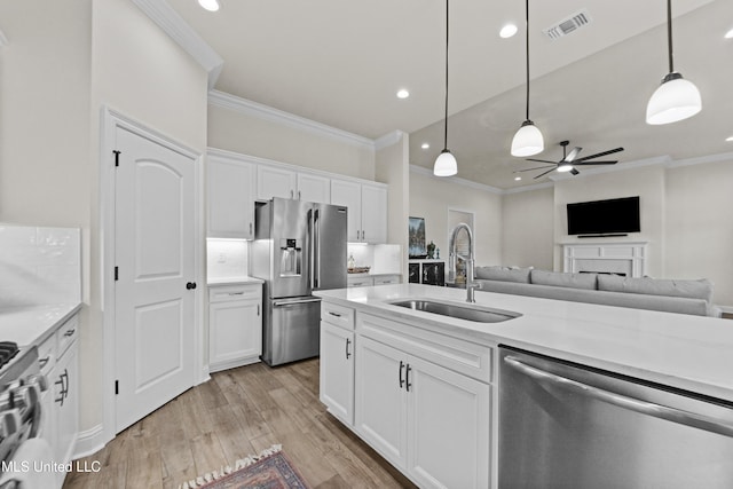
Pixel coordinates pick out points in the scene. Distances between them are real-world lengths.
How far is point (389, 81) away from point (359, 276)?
7.87 feet

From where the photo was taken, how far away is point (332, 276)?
3.60 metres

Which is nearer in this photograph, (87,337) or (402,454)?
(402,454)

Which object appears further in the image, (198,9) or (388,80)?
(388,80)

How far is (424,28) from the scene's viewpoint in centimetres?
244

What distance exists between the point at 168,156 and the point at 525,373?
2.79m

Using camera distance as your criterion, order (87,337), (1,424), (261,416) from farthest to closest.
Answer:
(261,416) → (87,337) → (1,424)

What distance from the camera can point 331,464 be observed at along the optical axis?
5.73 feet

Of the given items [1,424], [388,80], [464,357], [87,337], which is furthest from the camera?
[388,80]

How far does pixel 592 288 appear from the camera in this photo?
3.28 metres

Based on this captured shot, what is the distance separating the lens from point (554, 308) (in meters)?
1.64

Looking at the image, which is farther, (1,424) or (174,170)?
(174,170)

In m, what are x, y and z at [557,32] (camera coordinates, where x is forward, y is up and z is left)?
(2.43, 1.70, -1.53)

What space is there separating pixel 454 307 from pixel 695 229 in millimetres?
7276

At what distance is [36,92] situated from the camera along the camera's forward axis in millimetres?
1742

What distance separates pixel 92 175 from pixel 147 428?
67.2 inches

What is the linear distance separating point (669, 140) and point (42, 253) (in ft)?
25.9

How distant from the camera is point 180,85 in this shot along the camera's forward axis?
8.50ft

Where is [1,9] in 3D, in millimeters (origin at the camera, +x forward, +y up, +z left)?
(1668, 1295, 2012)

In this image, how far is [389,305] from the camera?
1812 mm

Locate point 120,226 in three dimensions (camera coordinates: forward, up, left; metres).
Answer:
(2.04, 0.12, 1.65)

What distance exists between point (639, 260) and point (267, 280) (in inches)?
282

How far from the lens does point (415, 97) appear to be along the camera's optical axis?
3.54m
